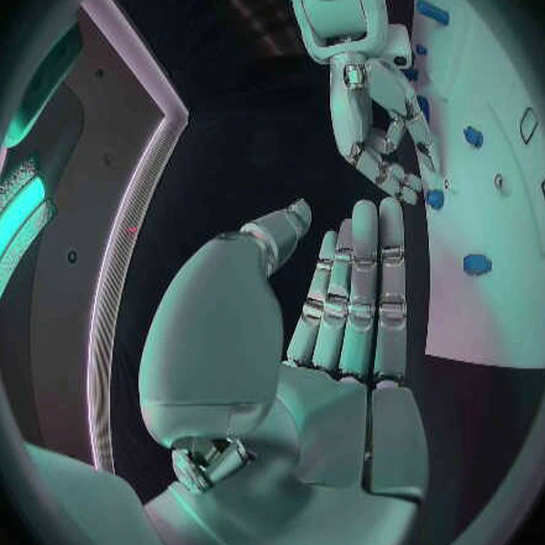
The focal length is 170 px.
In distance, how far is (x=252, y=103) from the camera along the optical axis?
90.5cm

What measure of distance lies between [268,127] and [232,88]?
631 mm

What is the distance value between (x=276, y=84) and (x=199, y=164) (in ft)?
2.308

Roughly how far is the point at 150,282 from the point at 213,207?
54.3 centimetres

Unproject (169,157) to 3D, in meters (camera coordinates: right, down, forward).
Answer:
(-0.849, -0.749, 1.106)

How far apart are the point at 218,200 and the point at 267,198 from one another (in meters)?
0.277

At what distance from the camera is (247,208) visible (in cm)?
72.8

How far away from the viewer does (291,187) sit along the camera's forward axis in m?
0.665

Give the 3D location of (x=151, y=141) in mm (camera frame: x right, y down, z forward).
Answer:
(-952, -808, 953)

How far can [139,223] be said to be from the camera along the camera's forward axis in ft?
3.175

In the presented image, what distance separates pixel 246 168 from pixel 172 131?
94.0cm

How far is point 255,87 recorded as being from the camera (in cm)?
96.4

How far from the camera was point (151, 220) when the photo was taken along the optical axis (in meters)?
0.974

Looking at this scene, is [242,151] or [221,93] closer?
[242,151]

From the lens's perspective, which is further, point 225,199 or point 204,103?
point 204,103

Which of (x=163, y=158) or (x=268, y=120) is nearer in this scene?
(x=268, y=120)

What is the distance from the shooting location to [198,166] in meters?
0.924

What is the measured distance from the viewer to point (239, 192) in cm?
76.7

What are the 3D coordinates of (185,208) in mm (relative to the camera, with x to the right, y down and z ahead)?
(-503, -296, 873)

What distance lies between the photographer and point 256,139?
81.1cm

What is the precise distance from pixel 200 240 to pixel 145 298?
500 millimetres
